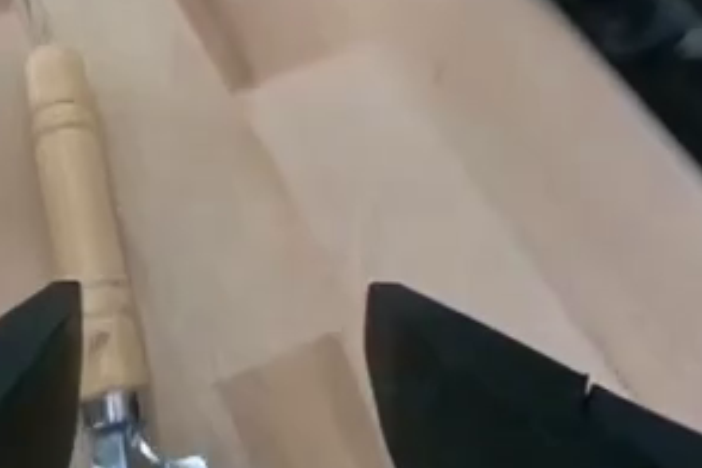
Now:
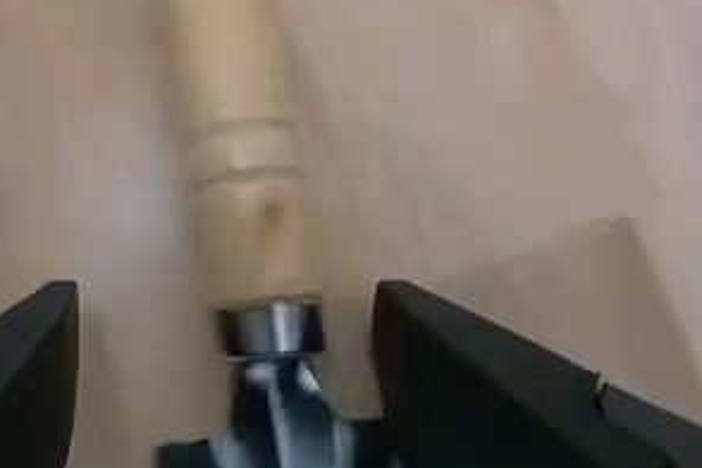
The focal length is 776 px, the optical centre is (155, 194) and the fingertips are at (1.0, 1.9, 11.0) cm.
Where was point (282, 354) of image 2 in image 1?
[119, 423]
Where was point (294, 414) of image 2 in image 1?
[133, 461]
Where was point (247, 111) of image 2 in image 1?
[91, 276]
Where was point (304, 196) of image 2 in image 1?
[130, 326]
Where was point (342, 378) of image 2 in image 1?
[164, 441]
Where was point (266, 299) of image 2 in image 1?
[102, 392]
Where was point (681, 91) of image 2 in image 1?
[370, 253]
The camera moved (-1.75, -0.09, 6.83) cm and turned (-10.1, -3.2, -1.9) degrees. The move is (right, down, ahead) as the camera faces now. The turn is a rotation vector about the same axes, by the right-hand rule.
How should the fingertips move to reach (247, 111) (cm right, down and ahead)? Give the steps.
In image 1: (91, 276)
Lens distortion: small
Corrected for the turn = (91, 276) rotated by (10.1, 3.2, 1.9) degrees = (134, 137)
Shift in x = 134 − 247 = -113 px
Pixels from centre = 134 − 155 = -21 px
Depth = (focal length × move right − pixels from centre × move ahead) ÷ shift = (776 × (-1.75) − (-21) × 6.83) ÷ (-113) = (-1358 − (-143.43)) ÷ (-113) = -1214.57 ÷ (-113) = 10.7 cm
Right of the camera = (x − centre x) × depth ÷ focal length = (247 − 155) × 10.7 ÷ 776 = 1.3 cm
Down from the camera = (y − centre y) × depth ÷ focal length = (111 − 194) × 10.7 ÷ 776 = -1.1 cm
From the fingertips = (right, down, depth) − fingertips = (1.3, -1.1, 10.7) − (1.0, 1.9, 11.0) = (0.3, -3.0, -0.3) cm
Between the fingers? no
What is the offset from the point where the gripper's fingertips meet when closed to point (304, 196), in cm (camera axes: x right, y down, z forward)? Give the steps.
In image 1: (130, 326)
Lens distortion: small
Corrected for the turn = (130, 326) rotated by (10.1, 3.2, 1.9) degrees = (171, 188)
Shift in x = 171 − 304 = -133 px
Pixels from centre = 171 − 155 = 16 px
Depth = (focal length × move right − pixels from centre × move ahead) ÷ shift = (776 × (-1.75) − 16 × 6.83) ÷ (-133) = (-1358 − 109.28) ÷ (-133) = -1467.28 ÷ (-133) = 11.0 cm
Right of the camera = (x − centre x) × depth ÷ focal length = (304 − 155) × 11.0 ÷ 776 = 2.1 cm
Down from the camera = (y − centre y) × depth ÷ focal length = (196 − 194) × 11.0 ÷ 776 = 0.0 cm
From the fingertips = (right, down, depth) − fingertips = (2.1, 0.0, 11.0) − (1.0, 1.9, 11.0) = (1.1, -1.9, 0.0) cm
Between the fingers? maybe
